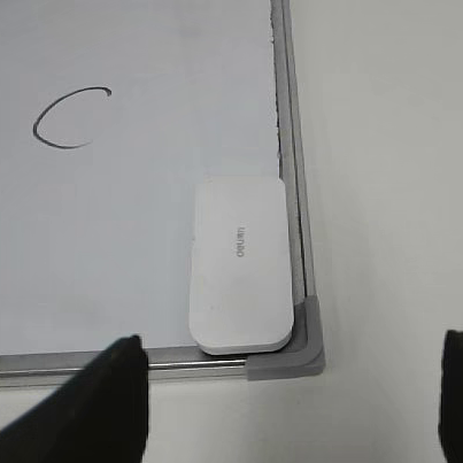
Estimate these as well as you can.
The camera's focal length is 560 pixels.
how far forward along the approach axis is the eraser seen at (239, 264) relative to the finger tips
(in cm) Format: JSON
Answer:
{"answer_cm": 24.3}
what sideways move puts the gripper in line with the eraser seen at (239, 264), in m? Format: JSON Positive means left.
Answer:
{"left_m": 0.031}
